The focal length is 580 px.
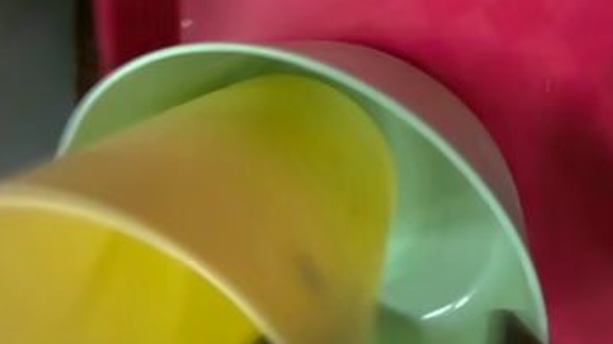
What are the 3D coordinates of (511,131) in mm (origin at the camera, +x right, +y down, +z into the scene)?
(51, -10, 137)

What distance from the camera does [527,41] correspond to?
0.12 metres

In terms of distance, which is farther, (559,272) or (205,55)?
(559,272)

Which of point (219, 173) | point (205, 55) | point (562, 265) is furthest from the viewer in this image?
point (562, 265)

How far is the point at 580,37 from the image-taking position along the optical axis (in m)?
0.12

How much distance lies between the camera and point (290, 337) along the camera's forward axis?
83mm

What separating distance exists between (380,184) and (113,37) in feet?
0.26

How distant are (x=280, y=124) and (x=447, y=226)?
62 mm

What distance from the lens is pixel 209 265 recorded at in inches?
3.23

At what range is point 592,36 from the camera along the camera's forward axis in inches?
4.64

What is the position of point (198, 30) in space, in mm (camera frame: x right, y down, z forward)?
(-30, -40, 166)

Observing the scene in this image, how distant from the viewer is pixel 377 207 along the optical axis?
13.1cm

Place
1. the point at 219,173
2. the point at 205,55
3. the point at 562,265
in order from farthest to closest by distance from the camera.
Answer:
the point at 562,265, the point at 205,55, the point at 219,173

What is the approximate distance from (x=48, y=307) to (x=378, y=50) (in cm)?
9.0

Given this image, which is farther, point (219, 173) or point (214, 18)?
point (214, 18)

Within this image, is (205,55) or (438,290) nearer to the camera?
(205,55)

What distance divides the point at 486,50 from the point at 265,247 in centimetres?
7.5

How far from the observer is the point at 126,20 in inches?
6.15

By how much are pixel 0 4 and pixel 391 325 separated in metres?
0.13

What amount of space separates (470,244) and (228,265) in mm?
87

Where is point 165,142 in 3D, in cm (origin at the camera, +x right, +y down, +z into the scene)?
(-2.3, -0.5, 10.1)

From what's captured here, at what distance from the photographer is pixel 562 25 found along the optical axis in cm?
12.0

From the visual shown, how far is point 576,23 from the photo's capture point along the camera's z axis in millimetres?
118
